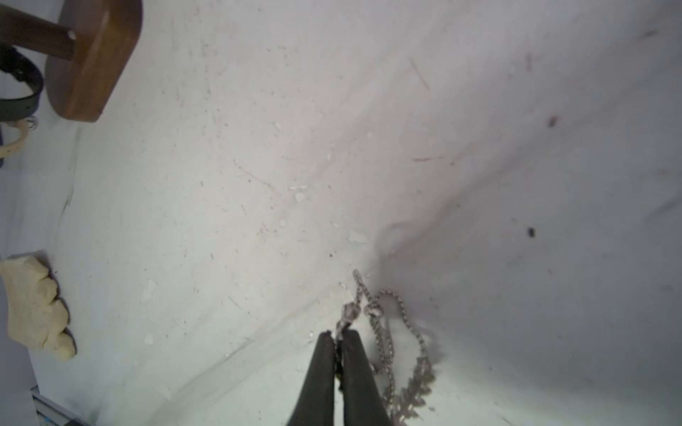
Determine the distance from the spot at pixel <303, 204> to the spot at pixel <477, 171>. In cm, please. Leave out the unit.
7.9
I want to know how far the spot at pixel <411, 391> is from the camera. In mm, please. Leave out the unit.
111
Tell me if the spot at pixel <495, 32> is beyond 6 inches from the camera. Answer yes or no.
no
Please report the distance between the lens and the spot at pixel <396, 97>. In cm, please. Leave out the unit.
9.8
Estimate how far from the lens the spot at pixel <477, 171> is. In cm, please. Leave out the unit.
8.9
